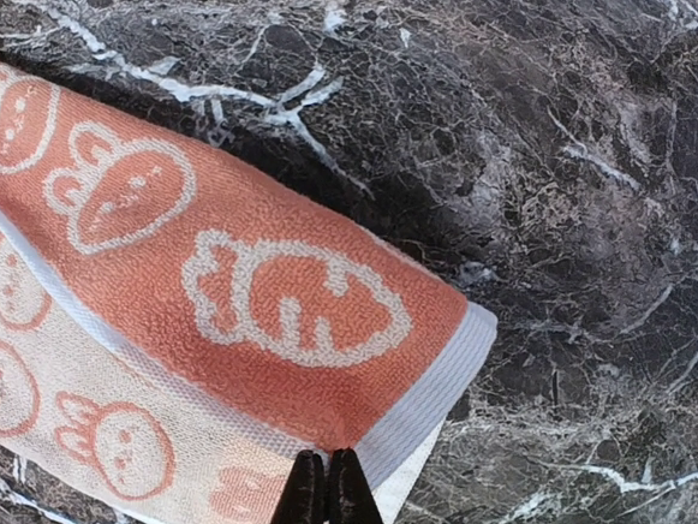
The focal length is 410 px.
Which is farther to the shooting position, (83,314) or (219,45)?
(219,45)

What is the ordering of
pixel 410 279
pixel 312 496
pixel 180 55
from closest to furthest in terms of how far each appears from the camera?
pixel 312 496 → pixel 410 279 → pixel 180 55

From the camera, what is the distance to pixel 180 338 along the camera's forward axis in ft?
0.36

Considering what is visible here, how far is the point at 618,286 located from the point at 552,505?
11.4 cm

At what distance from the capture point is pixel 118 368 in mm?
145

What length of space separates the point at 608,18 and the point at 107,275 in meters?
0.25

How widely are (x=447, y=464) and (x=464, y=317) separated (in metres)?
0.09

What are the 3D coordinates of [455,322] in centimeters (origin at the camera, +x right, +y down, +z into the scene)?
(3.1, 1.8, 11.6)

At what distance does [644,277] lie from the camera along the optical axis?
16.6 cm

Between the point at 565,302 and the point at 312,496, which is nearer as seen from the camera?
the point at 312,496

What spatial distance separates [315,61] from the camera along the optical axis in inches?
5.98

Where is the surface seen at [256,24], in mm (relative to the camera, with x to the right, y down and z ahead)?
(-37, -99, 149)

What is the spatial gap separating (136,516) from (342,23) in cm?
24.4

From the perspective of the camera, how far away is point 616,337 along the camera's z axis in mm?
166

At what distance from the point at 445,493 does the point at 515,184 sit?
139 millimetres

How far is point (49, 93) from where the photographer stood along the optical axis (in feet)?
0.44

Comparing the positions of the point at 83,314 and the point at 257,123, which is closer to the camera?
the point at 83,314

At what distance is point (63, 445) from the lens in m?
0.15

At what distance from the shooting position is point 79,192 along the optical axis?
130mm

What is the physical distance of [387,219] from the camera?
157mm

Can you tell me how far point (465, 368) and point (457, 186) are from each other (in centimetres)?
7.4

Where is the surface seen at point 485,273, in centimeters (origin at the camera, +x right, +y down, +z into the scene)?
(5.5, 0.5, 16.0)

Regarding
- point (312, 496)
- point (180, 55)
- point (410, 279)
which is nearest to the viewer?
point (312, 496)
